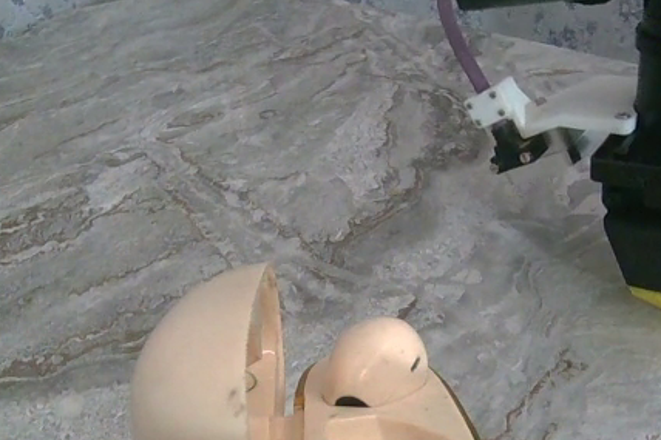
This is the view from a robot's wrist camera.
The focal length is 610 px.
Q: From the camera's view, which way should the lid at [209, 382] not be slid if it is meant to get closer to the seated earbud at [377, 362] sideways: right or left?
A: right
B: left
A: B
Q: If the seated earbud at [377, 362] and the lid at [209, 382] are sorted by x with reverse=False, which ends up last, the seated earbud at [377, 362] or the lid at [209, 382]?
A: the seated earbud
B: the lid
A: A
